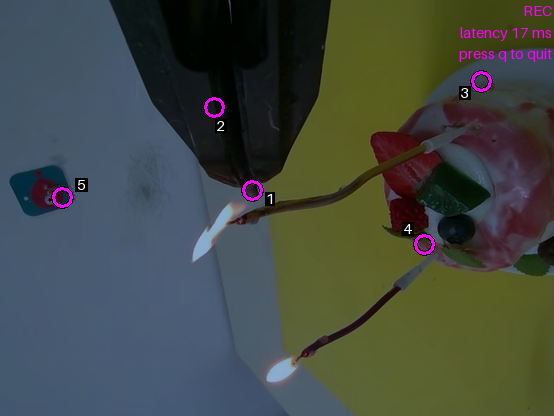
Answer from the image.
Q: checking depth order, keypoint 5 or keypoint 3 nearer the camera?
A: Keypoint 3 sits closer.
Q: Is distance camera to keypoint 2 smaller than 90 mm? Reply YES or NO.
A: YES
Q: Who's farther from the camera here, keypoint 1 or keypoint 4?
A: That would be keypoint 4.
